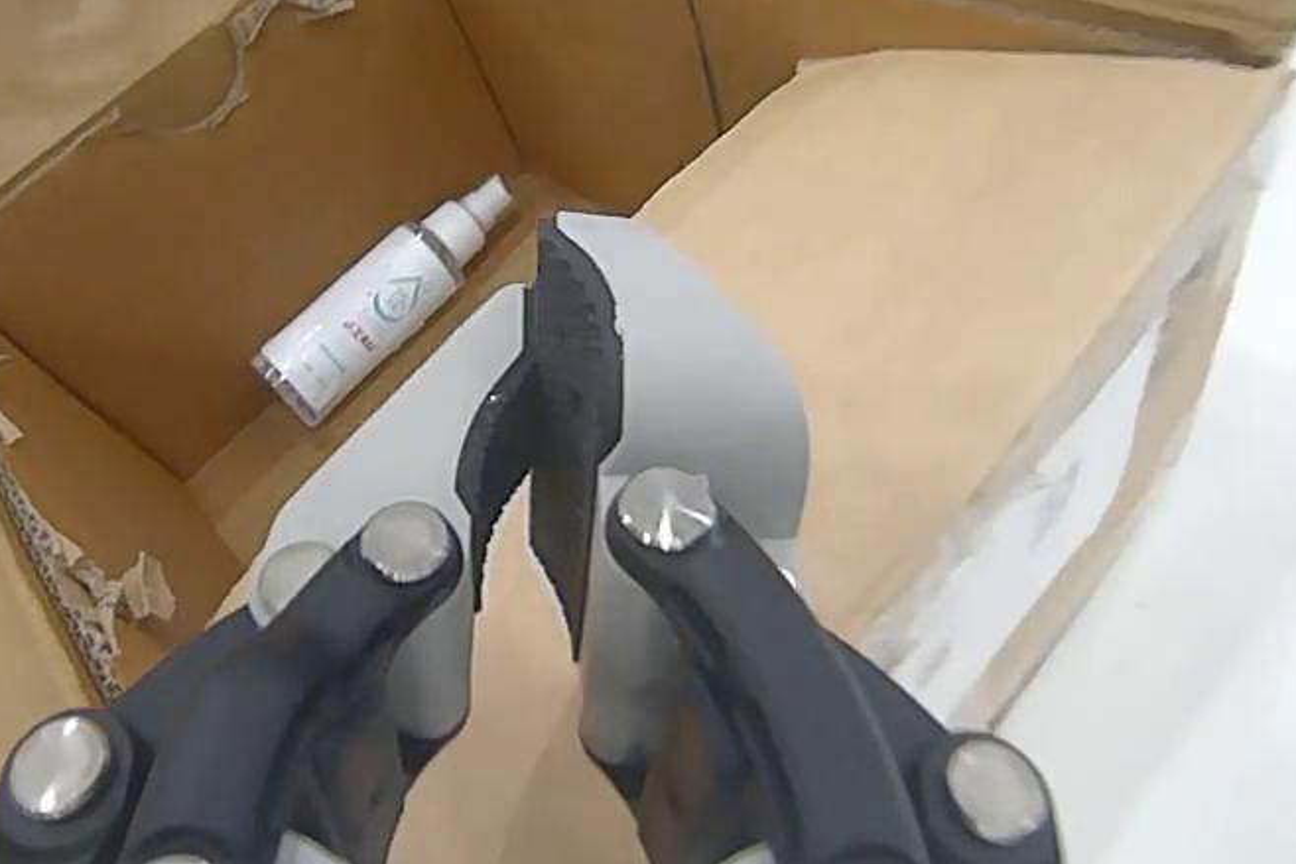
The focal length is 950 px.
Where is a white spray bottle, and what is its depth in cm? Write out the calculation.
Location: (377, 308)
Endpoints: (280, 396), (505, 184)
Apparent size = sqrt((505 - 280)^2 + (396 - 184)^2) = 309 px
Real size: about 13.8 cm
Distance = focal length * real size / apparent size = 950 * 13.8 / 309 = 42.4 cm
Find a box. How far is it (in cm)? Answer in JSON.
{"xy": [977, 274], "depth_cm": 17.3}
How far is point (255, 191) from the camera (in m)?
0.383
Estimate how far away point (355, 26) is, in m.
0.379
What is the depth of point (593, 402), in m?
0.101
